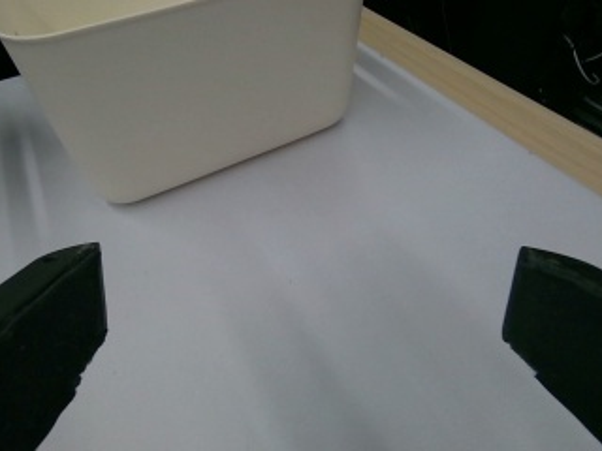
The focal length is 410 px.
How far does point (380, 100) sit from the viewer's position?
420mm

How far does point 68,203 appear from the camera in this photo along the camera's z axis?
0.329 m

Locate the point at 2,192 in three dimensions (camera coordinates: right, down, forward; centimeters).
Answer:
(-26.4, -2.9, 33.7)

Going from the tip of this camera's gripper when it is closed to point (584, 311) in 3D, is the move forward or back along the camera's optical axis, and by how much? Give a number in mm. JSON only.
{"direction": "back", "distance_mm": 39}

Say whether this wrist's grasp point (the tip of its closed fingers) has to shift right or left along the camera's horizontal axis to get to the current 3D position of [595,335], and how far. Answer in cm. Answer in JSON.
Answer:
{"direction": "right", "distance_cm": 5.1}

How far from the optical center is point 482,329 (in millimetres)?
260

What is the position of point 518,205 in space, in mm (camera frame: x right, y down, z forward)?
(165, -15, 328)

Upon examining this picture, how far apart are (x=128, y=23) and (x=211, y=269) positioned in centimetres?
16.3

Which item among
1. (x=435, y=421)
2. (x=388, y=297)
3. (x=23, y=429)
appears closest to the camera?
(x=23, y=429)

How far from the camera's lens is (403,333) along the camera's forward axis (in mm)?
258

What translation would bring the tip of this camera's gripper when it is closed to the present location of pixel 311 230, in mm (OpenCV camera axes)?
(9, -3, 198)

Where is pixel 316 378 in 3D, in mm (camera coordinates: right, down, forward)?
(9, 89, 238)

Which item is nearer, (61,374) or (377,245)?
(61,374)

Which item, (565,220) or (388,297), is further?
(565,220)

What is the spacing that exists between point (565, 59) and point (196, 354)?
1477mm

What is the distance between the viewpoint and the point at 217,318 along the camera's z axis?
262mm

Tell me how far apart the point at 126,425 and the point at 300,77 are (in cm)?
26.7

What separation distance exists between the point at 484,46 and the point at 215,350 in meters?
1.427

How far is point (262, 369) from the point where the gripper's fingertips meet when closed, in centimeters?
15.3

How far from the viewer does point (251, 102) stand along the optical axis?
310 mm

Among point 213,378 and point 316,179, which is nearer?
point 213,378

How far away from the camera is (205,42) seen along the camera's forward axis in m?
0.255

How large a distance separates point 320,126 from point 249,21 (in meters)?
0.131

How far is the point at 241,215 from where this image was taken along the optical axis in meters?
0.320

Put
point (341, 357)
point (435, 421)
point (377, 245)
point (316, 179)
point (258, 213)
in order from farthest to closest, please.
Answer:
point (316, 179) > point (258, 213) > point (377, 245) > point (341, 357) > point (435, 421)

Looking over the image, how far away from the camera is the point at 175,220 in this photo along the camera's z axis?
317 mm
